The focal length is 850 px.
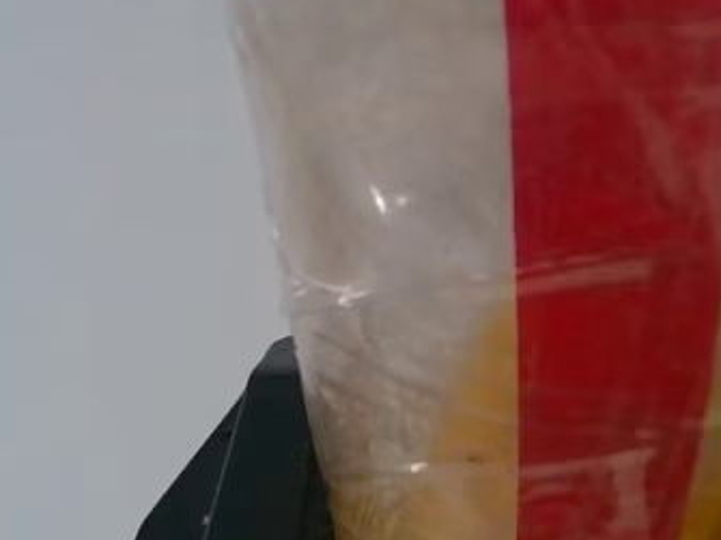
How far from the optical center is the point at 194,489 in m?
0.068

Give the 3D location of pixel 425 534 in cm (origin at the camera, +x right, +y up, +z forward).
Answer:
(0.5, -2.0, 6.5)

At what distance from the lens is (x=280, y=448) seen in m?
0.069

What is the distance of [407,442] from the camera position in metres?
0.063

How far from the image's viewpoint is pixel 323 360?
6.5cm

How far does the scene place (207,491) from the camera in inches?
2.63

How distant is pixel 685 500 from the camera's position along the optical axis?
0.202 feet

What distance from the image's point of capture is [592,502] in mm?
61

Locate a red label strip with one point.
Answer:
(614,181)

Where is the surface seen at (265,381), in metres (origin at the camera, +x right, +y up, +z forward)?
(-0.008, -0.010, 0.076)

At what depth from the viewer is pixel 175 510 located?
0.218 feet
